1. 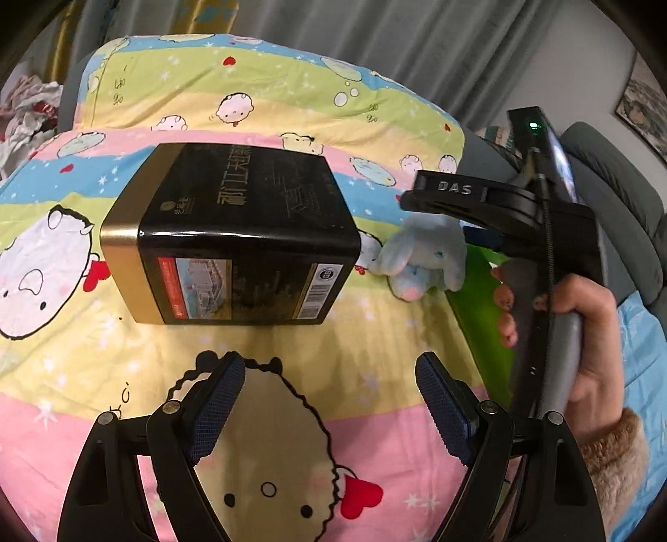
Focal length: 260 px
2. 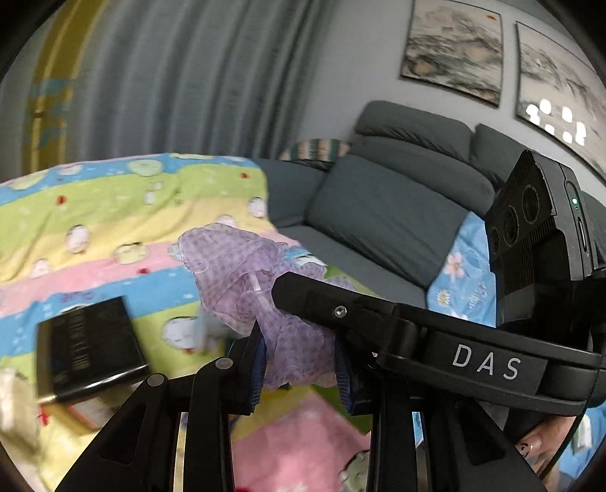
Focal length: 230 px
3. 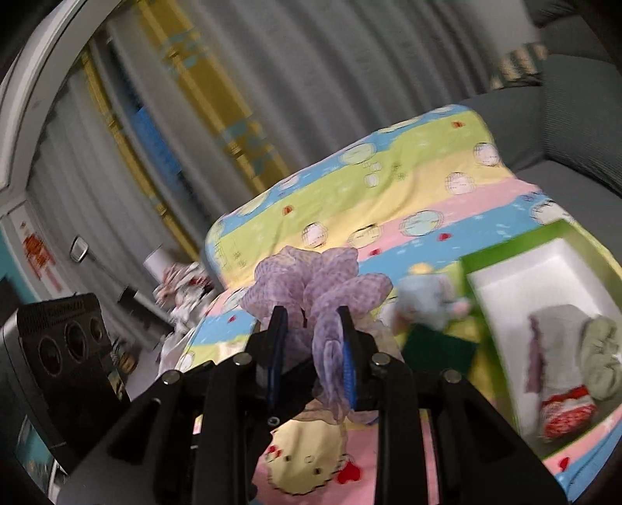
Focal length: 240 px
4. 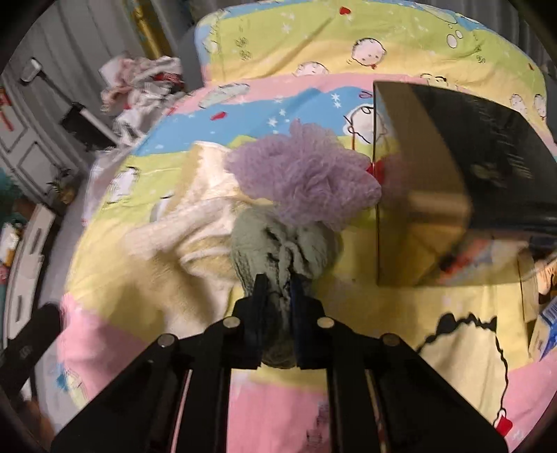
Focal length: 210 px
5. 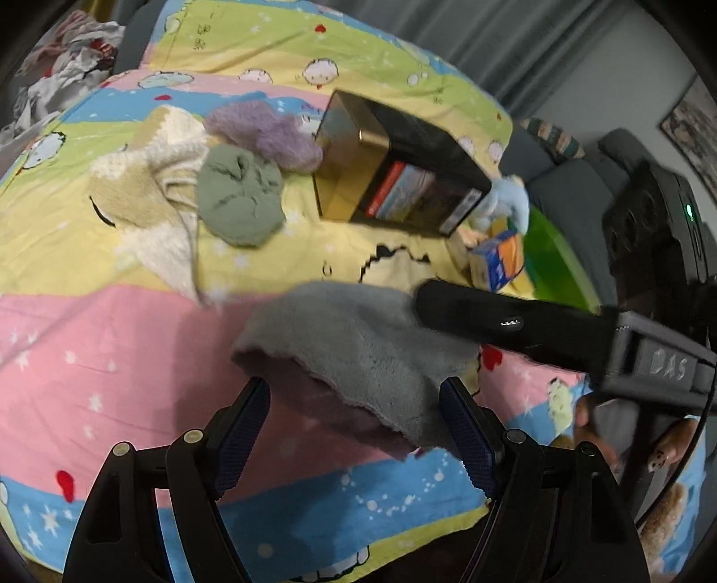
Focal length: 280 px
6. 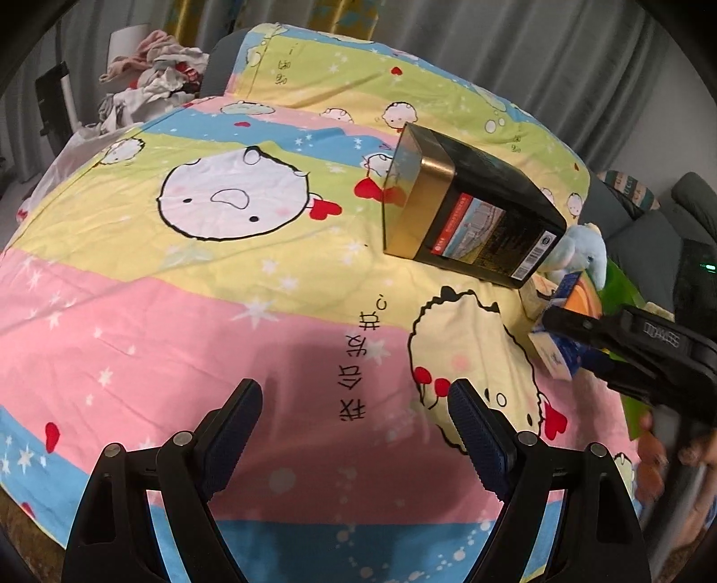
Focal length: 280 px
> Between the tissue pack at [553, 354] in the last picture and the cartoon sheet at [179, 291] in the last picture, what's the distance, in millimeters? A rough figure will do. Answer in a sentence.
As the crow flies, the tissue pack at [553, 354] in the last picture to the cartoon sheet at [179, 291] in the last picture is 263 mm.
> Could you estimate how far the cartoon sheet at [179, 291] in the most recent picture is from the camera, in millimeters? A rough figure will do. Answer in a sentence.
Seen from the camera, the cartoon sheet at [179, 291] in the most recent picture lies at a depth of 148 mm.
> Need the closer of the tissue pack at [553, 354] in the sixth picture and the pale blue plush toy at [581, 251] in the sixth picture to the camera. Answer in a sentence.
Looking at the tissue pack at [553, 354] in the sixth picture and the pale blue plush toy at [581, 251] in the sixth picture, what sits nearer the lens is the tissue pack.
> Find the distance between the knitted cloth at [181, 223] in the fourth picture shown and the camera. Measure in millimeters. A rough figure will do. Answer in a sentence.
As far as I can tell, the knitted cloth at [181, 223] in the fourth picture shown is 142 mm from the camera.
